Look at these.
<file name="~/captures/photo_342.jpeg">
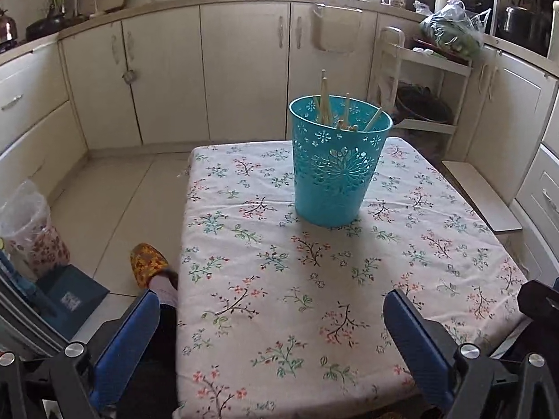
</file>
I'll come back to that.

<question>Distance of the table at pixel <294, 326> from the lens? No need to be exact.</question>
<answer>around 11 inches</answer>
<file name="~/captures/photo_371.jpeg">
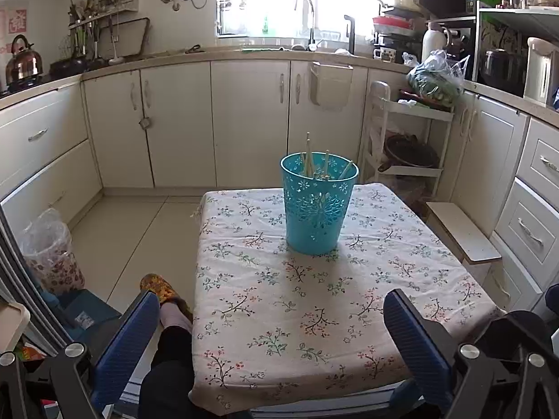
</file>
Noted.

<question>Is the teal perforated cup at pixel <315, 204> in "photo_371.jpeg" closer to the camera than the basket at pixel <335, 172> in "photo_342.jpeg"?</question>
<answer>nope</answer>
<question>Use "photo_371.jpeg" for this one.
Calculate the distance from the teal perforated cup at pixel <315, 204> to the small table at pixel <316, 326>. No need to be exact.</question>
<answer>around 8 inches</answer>
